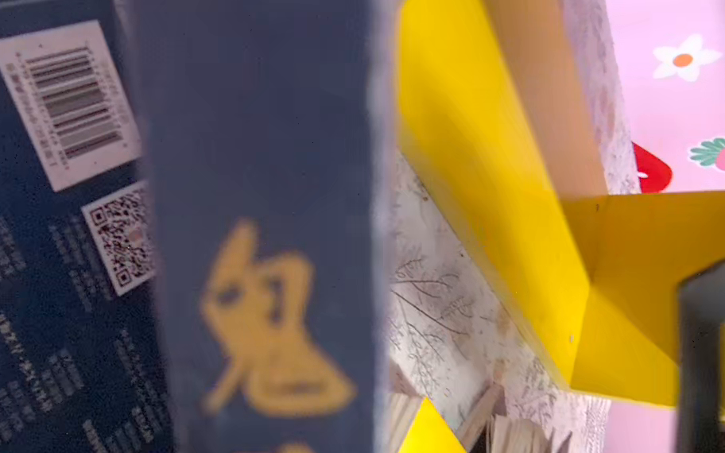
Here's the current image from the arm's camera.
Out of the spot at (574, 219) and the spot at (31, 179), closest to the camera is the spot at (31, 179).
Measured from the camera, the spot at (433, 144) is 11 inches away.
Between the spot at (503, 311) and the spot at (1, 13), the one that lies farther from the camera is the spot at (503, 311).
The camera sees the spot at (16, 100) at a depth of 5 inches.
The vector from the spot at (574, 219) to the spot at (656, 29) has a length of 11 inches.
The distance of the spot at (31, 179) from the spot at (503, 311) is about 13 inches.
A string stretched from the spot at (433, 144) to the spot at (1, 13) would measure 8 inches.
